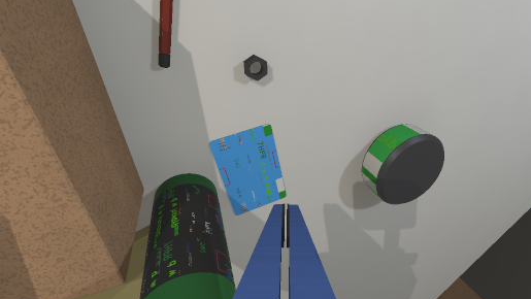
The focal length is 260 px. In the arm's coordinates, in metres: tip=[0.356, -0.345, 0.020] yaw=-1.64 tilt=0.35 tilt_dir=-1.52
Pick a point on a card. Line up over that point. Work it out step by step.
Card: pixel (250, 168)
Going straight down, the gripper lands at: (246, 131)
Gap right in the picture ≈ 0.002 m
Gap up in the picture ≈ -0.037 m
Picture right, in the arm's axes = (cos(yaw), sin(yaw)) = (cos(-1.64), sin(-1.64)) = (-0.069, -0.998)
Picture up, in the arm's axes = (-sin(yaw), cos(yaw)) = (0.998, -0.069)
Move = gap right × picture right + gap up × picture up = 0.002 × (-0.069, -0.998) + (-0.037) × (0.998, -0.069) = (-0.037, 0.001) m
New position = tip + move = (0.356, -0.345) + (-0.037, 0.001) = (0.319, -0.344) m
Distance to move = √((-0.037)² + 0.001²) = 0.037 m
Lined up to begin with (within 0.02 m)? 0.037 ≥ 0.02, so no
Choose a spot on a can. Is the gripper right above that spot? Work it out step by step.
Can: pixel (402, 163)
Going straight down, the gripper lands at: (246, 131)
Gap right in the picture ≈ 0.145 m
Gap up in the picture ≈ -0.041 m
Picture right, in the arm's axes = (cos(yaw), sin(yaw)) = (cos(-1.64), sin(-1.64)) = (-0.069, -0.998)
Picture up, in the arm's axes = (-sin(yaw), cos(yaw)) = (0.998, -0.069)
Move = gap right × picture right + gap up × picture up = 0.145 × (-0.069, -0.998) + (-0.041) × (0.998, -0.069) = (-0.051, -0.142) m
New position = tip + move = (0.356, -0.345) + (-0.051, -0.142) = (0.305, -0.487) m
Distance to move = √((-0.051)² + (-0.142)²) = 0.151 m
Lined up (within 0.02 m)? 0.151 ≥ 0.02, so no
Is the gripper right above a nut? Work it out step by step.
Nut: pixel (262, 70)
Going straight down, the gripper lands at: (246, 131)
Gap right in the picture ≈ 0.014 m
Gap up in the picture ≈ 0.051 m
Picture right, in the arm's axes = (cos(yaw), sin(yaw)) = (cos(-1.64), sin(-1.64)) = (-0.069, -0.998)
Picture up, in the arm's axes = (-sin(yaw), cos(yaw)) = (0.998, -0.069)
Move = gap right × picture right + gap up × picture up = 0.014 × (-0.069, -0.998) + 0.051 × (0.998, -0.069) = (0.050, -0.017) m
New position = tip + move = (0.356, -0.345) + (0.050, -0.017) = (0.406, -0.362) m
Distance to move = √(0.050² + (-0.017)²) = 0.053 m
Lined up (within 0.02 m)? 0.053 ≥ 0.02, so no
